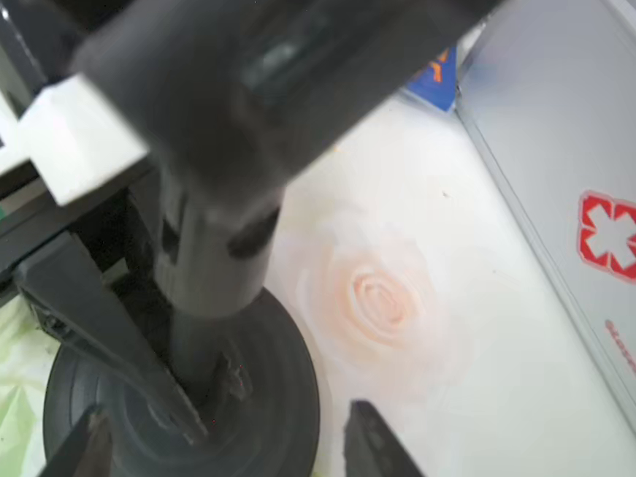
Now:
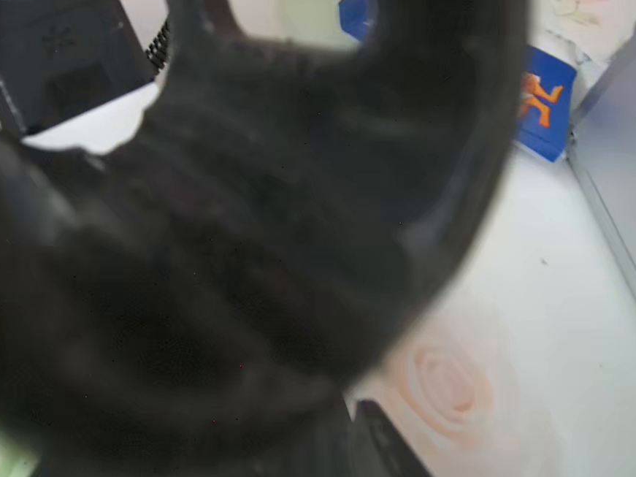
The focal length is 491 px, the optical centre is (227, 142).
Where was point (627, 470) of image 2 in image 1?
[519, 347]
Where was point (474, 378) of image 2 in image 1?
[401, 295]
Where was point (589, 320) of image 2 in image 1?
[482, 237]
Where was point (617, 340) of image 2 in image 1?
[503, 249]
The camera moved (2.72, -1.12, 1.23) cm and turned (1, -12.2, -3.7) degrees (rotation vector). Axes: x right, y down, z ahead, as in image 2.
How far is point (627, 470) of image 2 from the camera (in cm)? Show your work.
Same point in image 1: (519, 347)
Lens distortion: small, but non-square pixels can throw off triangulation
Depth by eye ≈ 19.2 cm
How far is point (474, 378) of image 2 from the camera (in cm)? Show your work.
Same point in image 1: (401, 295)
Lens distortion: small, but non-square pixels can throw off triangulation
Depth by eye ≈ 21.3 cm
